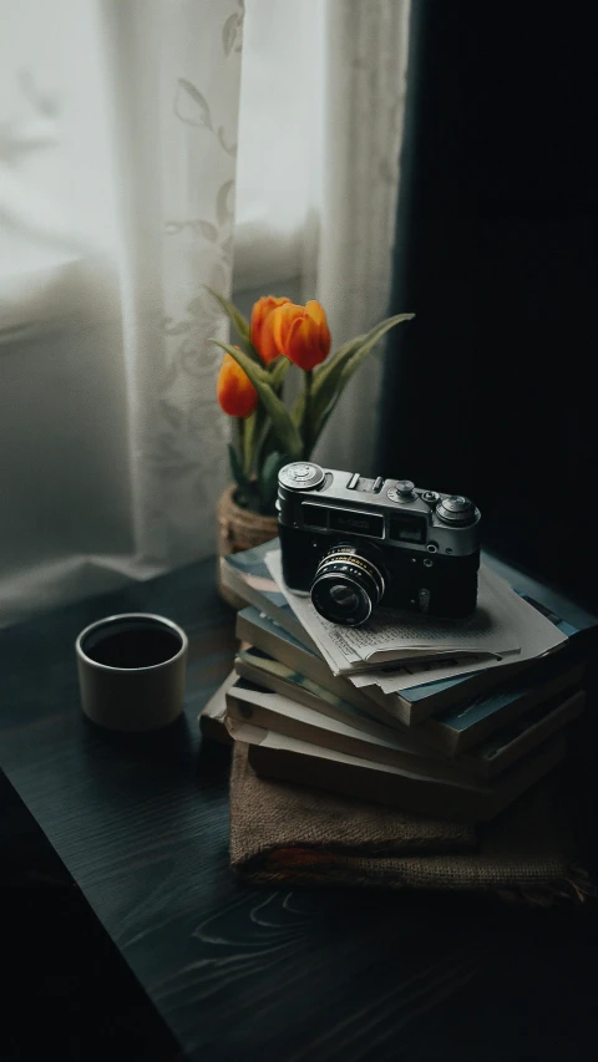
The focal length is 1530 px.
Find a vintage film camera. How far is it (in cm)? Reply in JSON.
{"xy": [376, 545], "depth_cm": 101.1}
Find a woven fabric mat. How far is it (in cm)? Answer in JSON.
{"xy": [395, 842], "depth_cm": 96.2}
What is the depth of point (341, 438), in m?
1.450
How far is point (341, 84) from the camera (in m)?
1.267
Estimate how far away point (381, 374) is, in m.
1.411
